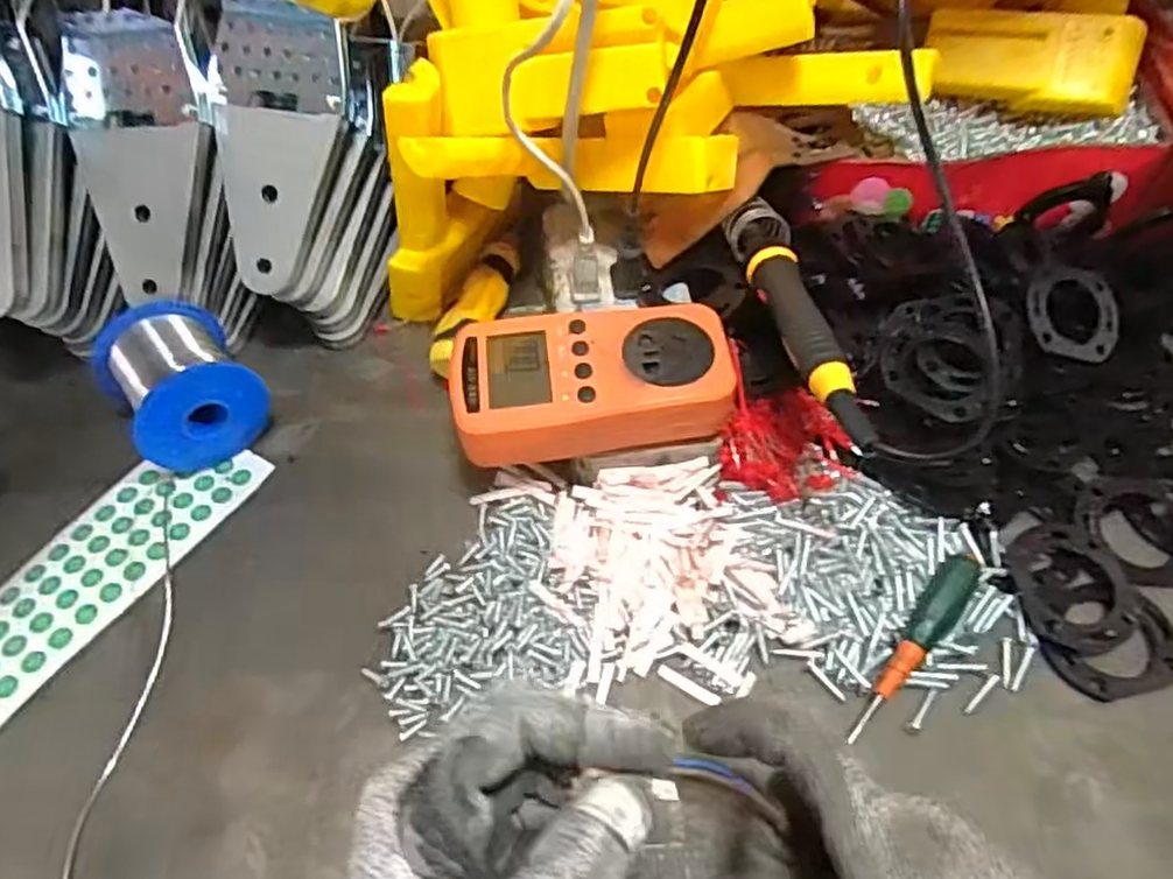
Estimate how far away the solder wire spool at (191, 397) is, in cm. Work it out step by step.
Edge pixels: (138, 305), (225, 460)
Real size ≈ 9.1 cm
Apparent size = √((225 - 138)² + (460 - 305)²) = 178 px
Focal length ≈ 760 px
Distance = focal length × real size / apparent size = 760 × 9.1 / 178 = 38.9 cm
